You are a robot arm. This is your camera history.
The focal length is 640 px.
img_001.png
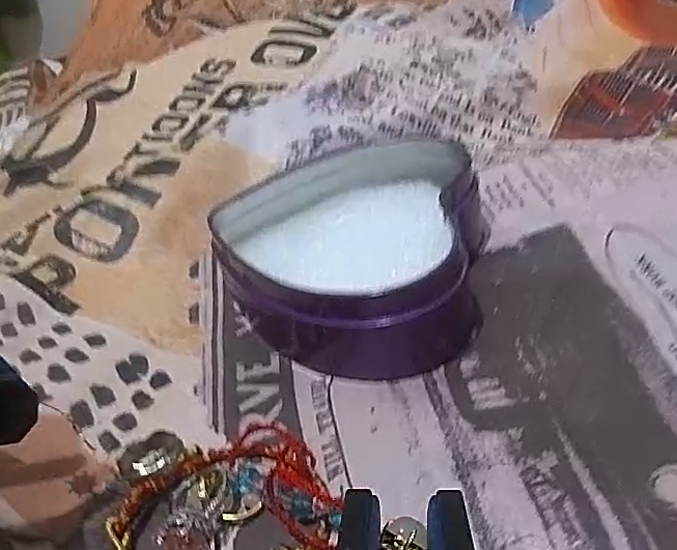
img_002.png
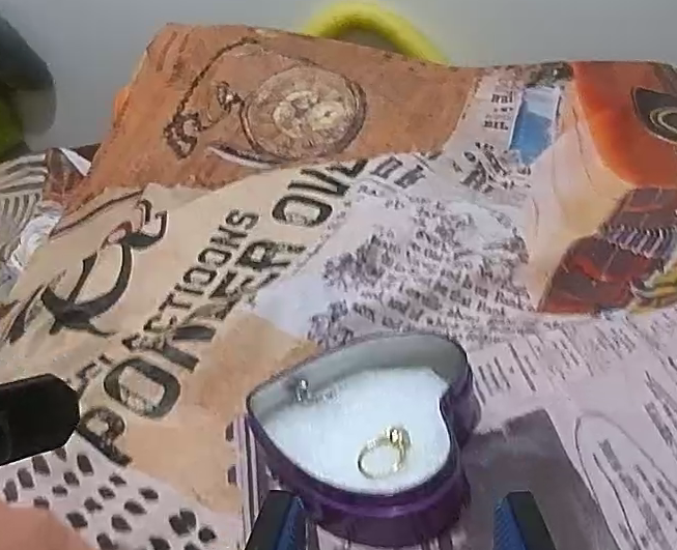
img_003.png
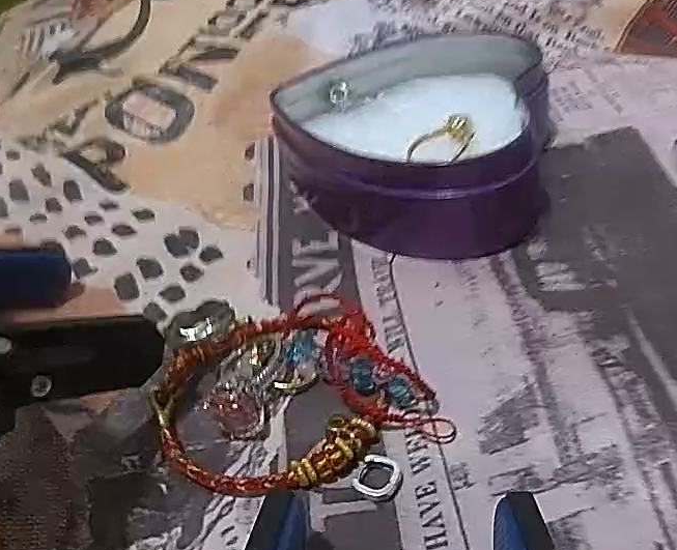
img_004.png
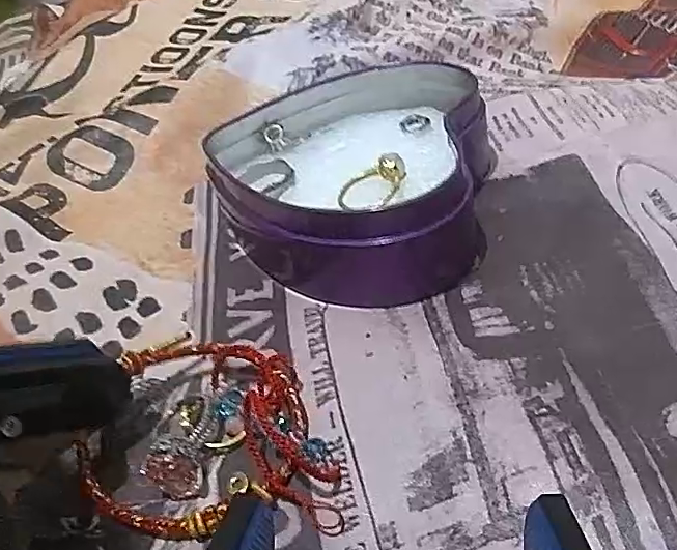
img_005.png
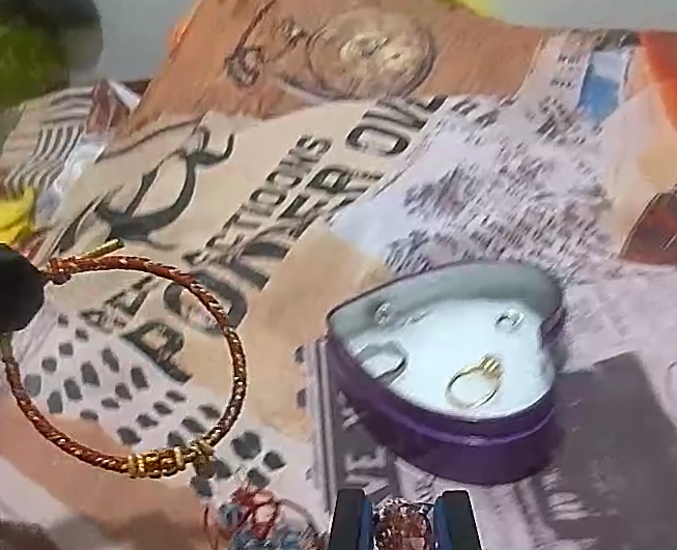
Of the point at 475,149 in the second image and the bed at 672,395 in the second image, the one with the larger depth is the point at 475,149 in the second image.
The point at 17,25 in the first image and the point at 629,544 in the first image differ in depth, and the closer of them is the point at 629,544 in the first image.
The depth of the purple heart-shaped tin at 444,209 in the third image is 17.9 cm.
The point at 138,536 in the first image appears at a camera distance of 16.5 cm.
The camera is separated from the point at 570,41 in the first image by 48.2 cm.
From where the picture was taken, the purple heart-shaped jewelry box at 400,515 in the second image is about 22.1 cm away.
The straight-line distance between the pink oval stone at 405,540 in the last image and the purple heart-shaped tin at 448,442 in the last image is 9.6 cm.
